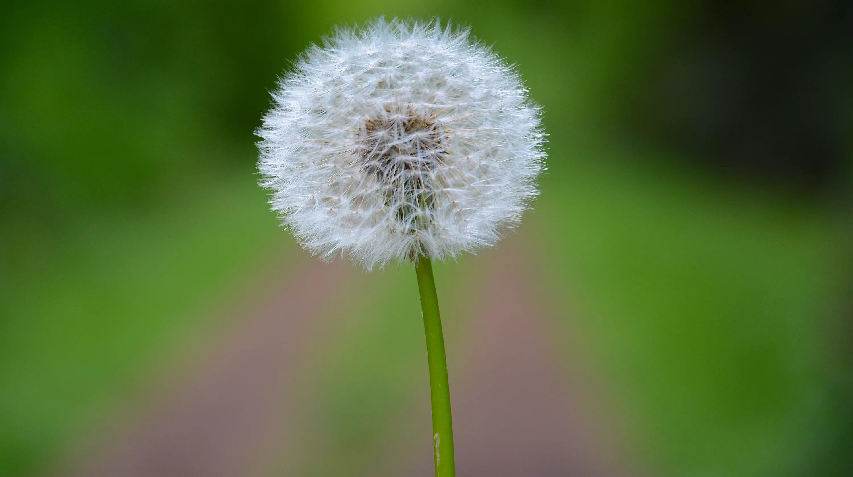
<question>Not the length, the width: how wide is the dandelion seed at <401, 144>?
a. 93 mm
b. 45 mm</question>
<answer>b</answer>
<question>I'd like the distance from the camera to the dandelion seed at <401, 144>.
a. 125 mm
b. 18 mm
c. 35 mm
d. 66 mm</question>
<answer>a</answer>
